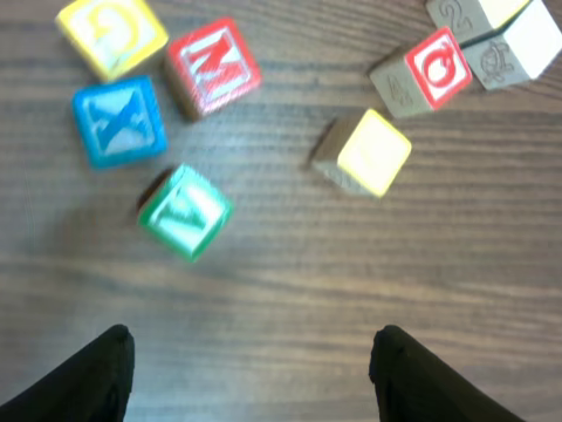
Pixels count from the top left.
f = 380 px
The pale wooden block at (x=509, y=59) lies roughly eight inches from the fingertips.
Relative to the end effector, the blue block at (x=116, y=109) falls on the left.
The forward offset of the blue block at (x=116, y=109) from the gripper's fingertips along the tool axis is three inches.
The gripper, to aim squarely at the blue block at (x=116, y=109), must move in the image up.
